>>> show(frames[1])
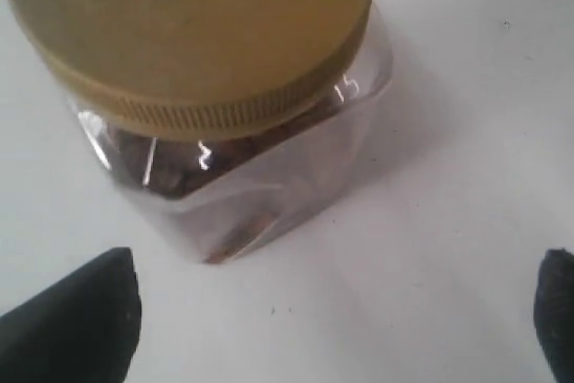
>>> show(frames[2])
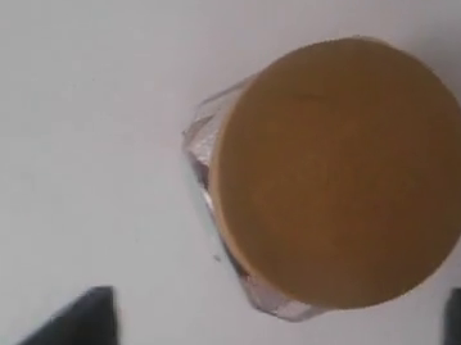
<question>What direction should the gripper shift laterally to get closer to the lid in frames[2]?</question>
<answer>right</answer>
